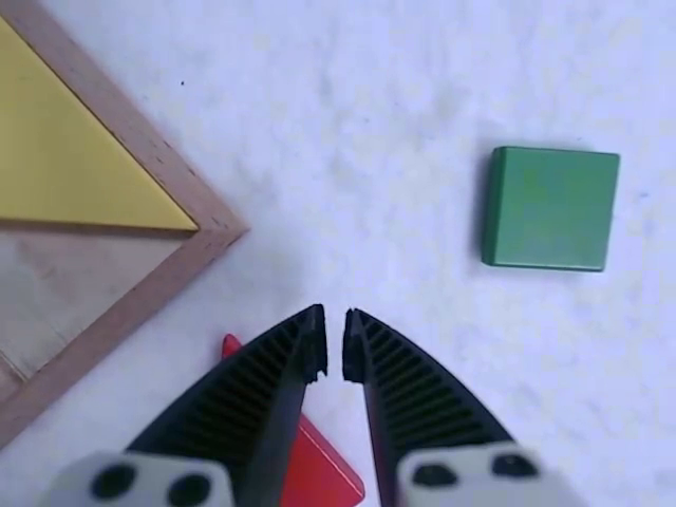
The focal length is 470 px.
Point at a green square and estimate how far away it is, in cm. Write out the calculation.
Location: (551, 207)
Edge pixels: (484, 204), (611, 214)
Size in pixels = √((611 - 484)² + (214 - 204)²) = 127 px
Real size ≈ 3.6 cm
Depth = focal length · real size / size in pixels = 470 · 3.6 / 127 = 13.3 cm
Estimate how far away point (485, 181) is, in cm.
14.6
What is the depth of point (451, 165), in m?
0.145
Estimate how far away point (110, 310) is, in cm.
14.3
